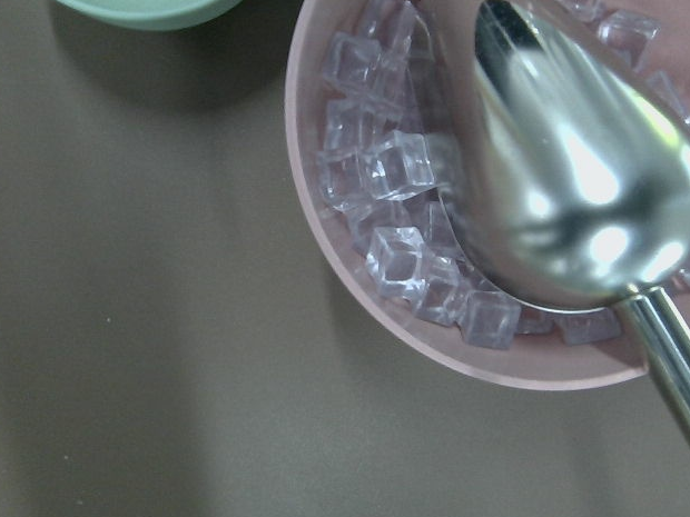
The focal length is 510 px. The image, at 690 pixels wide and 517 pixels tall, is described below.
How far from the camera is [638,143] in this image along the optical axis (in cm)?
18.1

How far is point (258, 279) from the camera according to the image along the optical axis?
276 mm

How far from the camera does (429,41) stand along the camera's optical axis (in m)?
0.218

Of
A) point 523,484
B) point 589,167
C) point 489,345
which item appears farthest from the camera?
point 523,484

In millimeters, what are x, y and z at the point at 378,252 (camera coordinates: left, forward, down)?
(-14, 216, -2)

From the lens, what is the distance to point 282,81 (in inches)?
10.71

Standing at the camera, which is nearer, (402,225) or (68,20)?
(402,225)

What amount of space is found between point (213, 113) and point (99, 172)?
66 millimetres

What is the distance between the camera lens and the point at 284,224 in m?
0.275

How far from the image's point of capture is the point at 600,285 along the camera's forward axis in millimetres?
185

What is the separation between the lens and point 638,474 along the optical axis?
0.299 meters

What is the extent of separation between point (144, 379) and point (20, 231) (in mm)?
100

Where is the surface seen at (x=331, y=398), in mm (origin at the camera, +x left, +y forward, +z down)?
(8, 282, 77)

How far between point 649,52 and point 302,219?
7.21 inches

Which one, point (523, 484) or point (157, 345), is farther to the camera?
point (523, 484)

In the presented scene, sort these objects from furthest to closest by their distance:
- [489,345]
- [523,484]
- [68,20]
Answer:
1. [523,484]
2. [68,20]
3. [489,345]

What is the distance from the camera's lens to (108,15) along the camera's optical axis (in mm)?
213

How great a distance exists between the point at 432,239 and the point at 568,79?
79 mm

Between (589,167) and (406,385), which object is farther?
(406,385)

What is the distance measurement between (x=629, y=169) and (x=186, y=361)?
224mm

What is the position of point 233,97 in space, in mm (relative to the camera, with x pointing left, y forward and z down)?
(59, 270, -85)

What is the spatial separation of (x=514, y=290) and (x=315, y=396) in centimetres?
13.1

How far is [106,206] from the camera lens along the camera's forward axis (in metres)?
0.267
